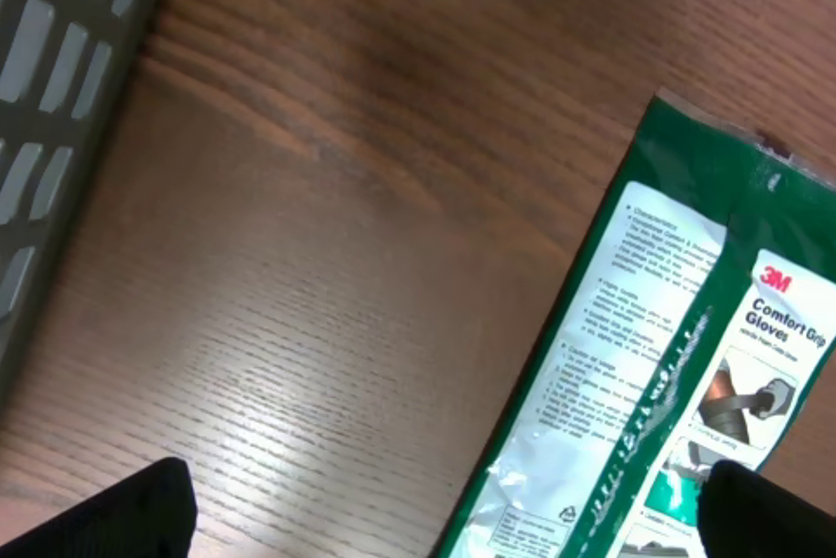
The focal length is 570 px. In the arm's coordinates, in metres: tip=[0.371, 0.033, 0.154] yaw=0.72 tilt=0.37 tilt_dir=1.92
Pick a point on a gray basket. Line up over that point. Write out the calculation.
Gray basket: pixel (7, 47)
Going straight down, the gripper lands at: (390, 327)
Gap right in the picture ≈ -0.096 m
Gap up in the picture ≈ 0.087 m
Picture right, in the arm's axes = (cos(yaw), sin(yaw)) = (cos(0.72), sin(0.72)) = (0.752, 0.659)
Picture up, in the arm's axes = (-sin(yaw), cos(yaw)) = (-0.659, 0.752)
Move = gap right × picture right + gap up × picture up = -0.096 × (0.752, 0.659) + 0.087 × (-0.659, 0.752) = (-0.130, 0.002) m
Goal = tip + move = (0.371, 0.033) + (-0.130, 0.002) = (0.241, 0.035) m
Length of the move = √((-0.130)² + 0.002²) = 0.130 m
Already lined up (within 0.02 m)? 0.130 ≥ 0.02, so no
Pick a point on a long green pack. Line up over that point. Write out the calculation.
Long green pack: pixel (734, 252)
Going straight down, the gripper lands at: (390, 327)
Gap right in the picture ≈ 0.154 m
Gap up in the picture ≈ 0.034 m
Picture right, in the arm's axes = (cos(yaw), sin(yaw)) = (cos(0.72), sin(0.72)) = (0.752, 0.659)
Picture up, in the arm's axes = (-sin(yaw), cos(yaw)) = (-0.659, 0.752)
Move = gap right × picture right + gap up × picture up = 0.154 × (0.752, 0.659) + 0.034 × (-0.659, 0.752) = (0.093, 0.127) m
Goal = tip + move = (0.371, 0.033) + (0.093, 0.127) = (0.464, 0.160) m
Length of the move = √(0.093² + 0.127²) = 0.157 m
Already lined up (within 0.02 m)? 0.157 ≥ 0.02, so no
